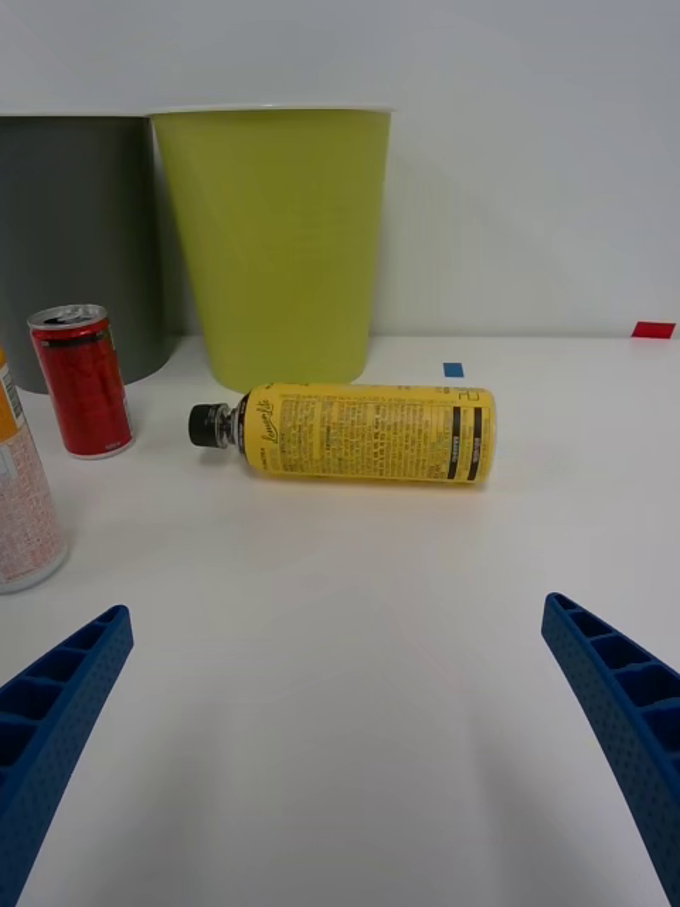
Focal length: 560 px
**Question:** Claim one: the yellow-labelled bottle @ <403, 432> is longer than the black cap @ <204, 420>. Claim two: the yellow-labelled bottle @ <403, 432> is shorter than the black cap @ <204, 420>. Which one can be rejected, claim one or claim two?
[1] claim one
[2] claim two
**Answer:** 2

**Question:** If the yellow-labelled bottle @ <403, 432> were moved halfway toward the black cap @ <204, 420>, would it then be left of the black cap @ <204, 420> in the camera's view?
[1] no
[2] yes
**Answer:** 1

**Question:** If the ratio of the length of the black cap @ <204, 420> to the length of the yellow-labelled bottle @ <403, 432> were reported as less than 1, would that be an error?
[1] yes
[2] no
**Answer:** 2

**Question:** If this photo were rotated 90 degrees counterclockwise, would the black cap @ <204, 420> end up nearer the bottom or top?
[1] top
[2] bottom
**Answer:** 2

